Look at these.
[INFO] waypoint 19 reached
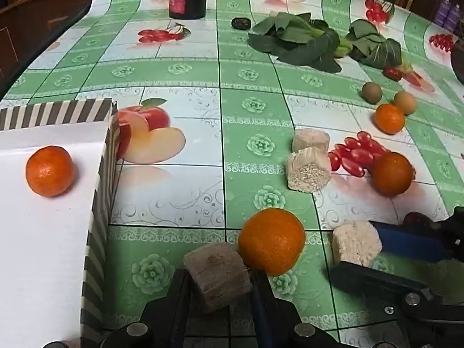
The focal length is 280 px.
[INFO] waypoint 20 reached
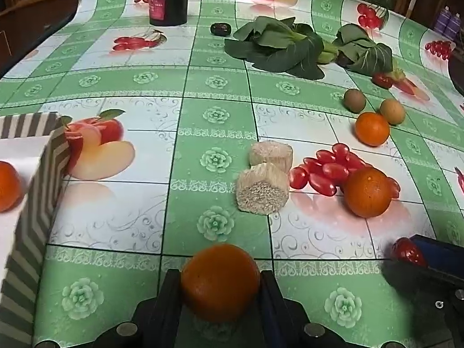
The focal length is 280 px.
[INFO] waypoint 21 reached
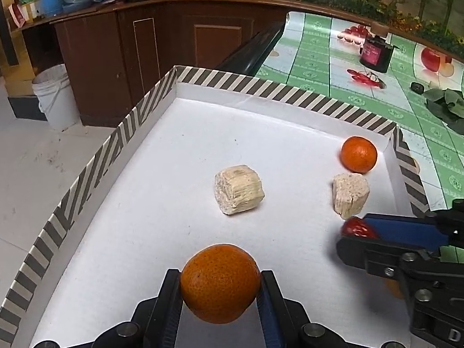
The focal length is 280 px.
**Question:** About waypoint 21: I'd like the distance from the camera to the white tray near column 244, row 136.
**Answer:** ~0.230 meters.

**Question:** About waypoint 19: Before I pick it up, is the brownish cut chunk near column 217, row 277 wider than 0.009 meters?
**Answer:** Yes.

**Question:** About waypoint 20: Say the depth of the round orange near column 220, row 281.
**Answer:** ~0.104 meters.

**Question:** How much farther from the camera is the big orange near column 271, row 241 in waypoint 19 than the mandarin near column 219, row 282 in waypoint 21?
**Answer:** 0.020 meters.

